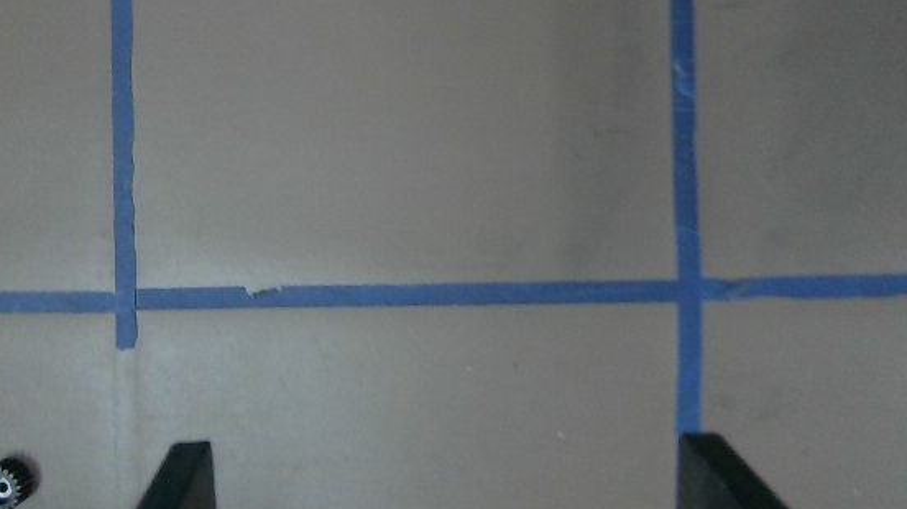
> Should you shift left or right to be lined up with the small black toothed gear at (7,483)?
Left.
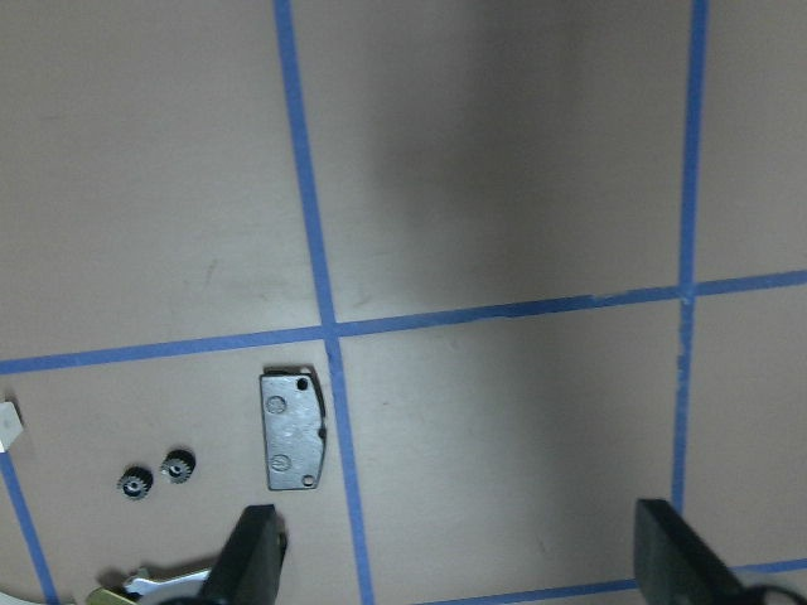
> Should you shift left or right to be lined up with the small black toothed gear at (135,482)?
Left.
